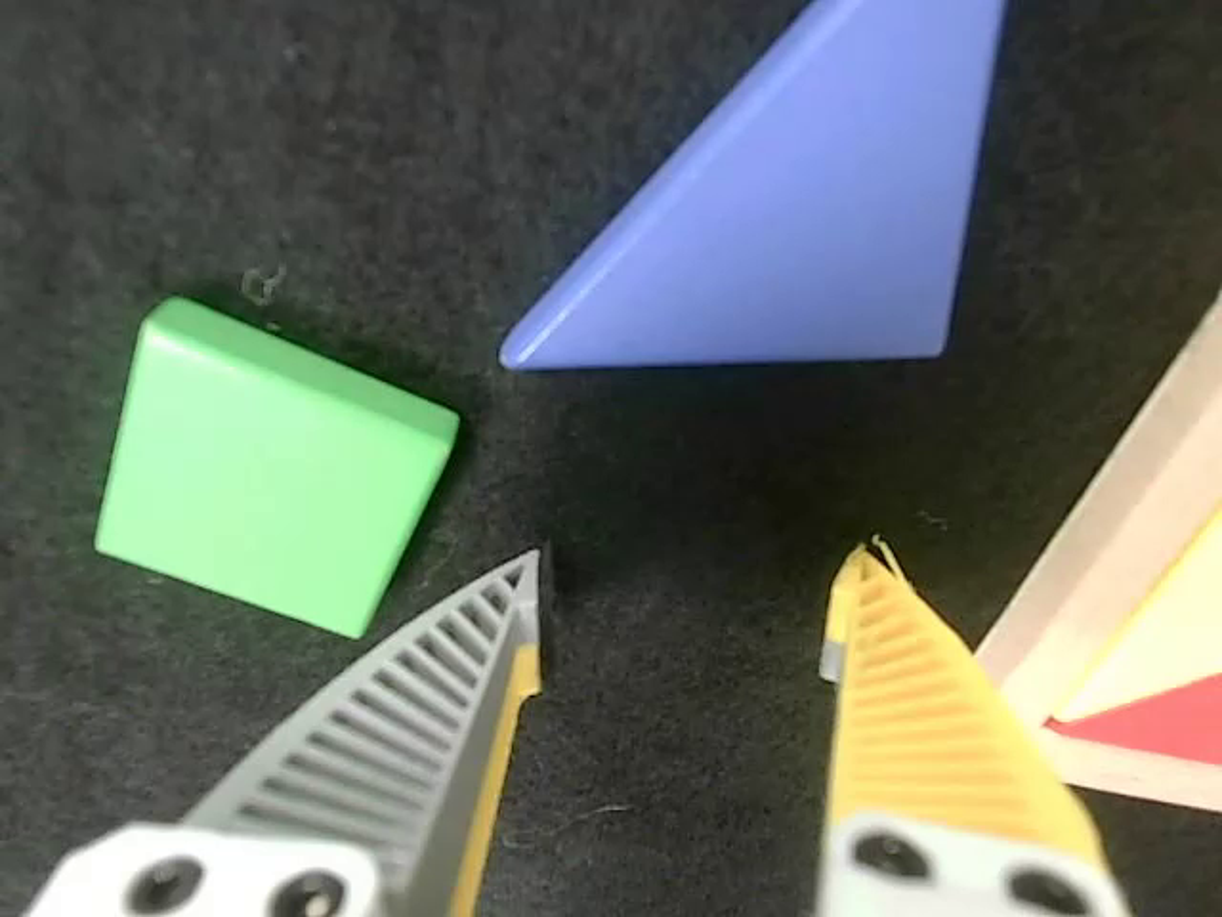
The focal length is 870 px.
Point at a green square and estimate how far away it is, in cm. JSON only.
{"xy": [270, 465], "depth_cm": 10.2}
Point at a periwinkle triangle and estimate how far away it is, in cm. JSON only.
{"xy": [802, 213], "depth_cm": 8.3}
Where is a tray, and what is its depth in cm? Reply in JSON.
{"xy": [1127, 554], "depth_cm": 11.2}
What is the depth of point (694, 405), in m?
0.11
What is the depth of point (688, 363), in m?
0.10
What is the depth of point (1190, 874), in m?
0.16
